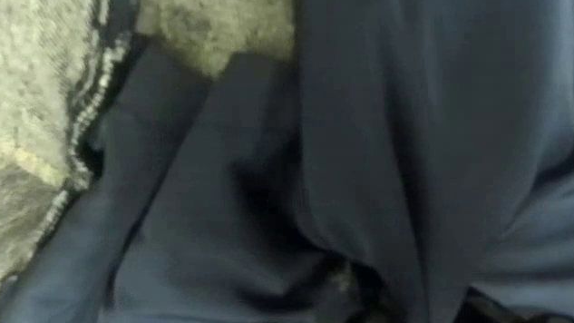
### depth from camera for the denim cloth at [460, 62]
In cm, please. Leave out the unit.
16.0

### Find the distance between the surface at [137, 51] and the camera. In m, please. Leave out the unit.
0.158

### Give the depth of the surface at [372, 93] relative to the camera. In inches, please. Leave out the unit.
6.1

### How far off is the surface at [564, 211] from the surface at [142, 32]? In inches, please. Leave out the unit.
4.3

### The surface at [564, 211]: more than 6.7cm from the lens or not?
yes

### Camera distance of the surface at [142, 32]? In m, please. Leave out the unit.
0.157

